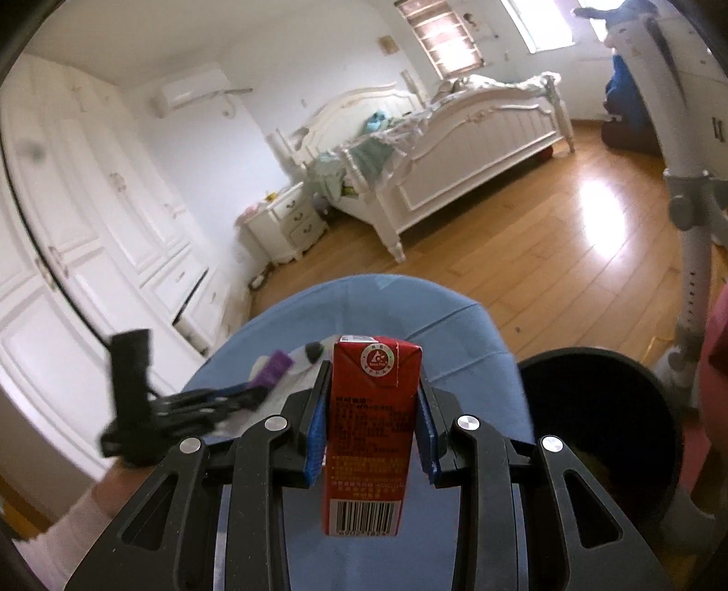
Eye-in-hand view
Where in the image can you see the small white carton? not in the image
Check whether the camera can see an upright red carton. yes
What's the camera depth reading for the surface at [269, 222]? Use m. approx. 2.53 meters
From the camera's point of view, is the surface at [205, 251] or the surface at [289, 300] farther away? the surface at [205, 251]
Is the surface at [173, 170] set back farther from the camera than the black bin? yes
